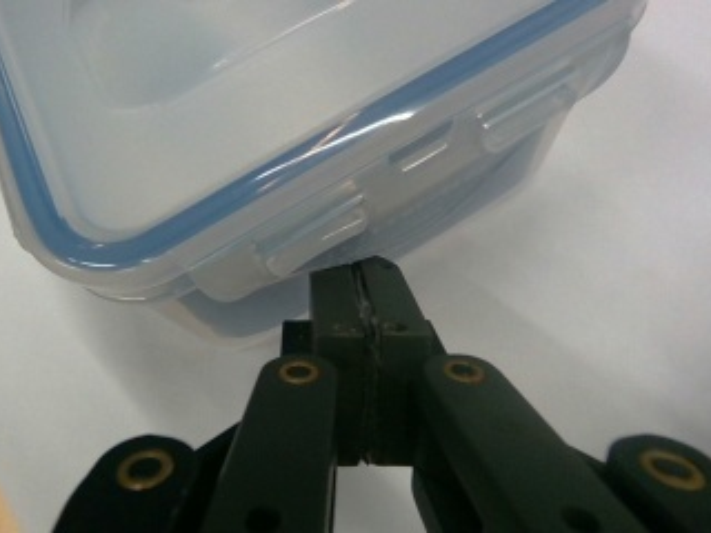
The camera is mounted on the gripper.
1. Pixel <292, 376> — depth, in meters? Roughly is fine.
Depth: 0.07 m.
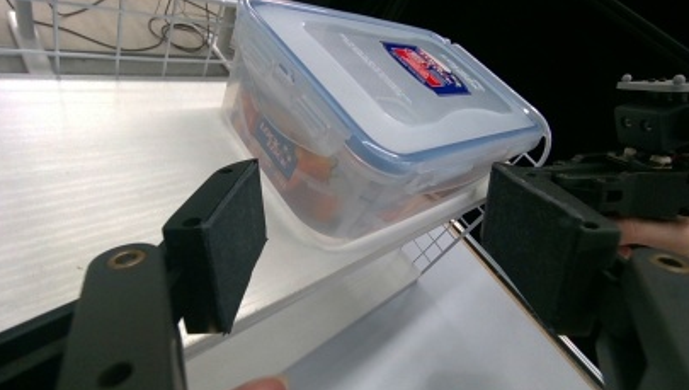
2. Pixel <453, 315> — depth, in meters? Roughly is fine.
Depth: 0.48 m.
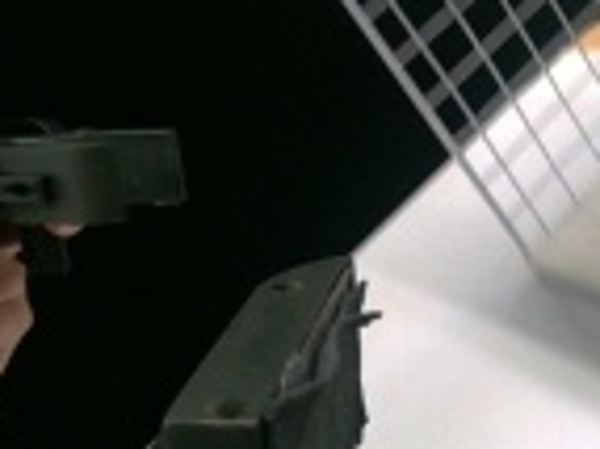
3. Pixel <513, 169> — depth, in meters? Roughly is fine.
Depth: 0.57 m.
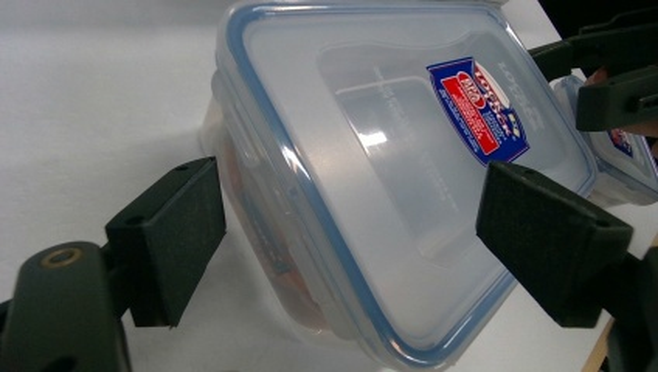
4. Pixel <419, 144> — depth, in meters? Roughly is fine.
Depth: 0.11 m.
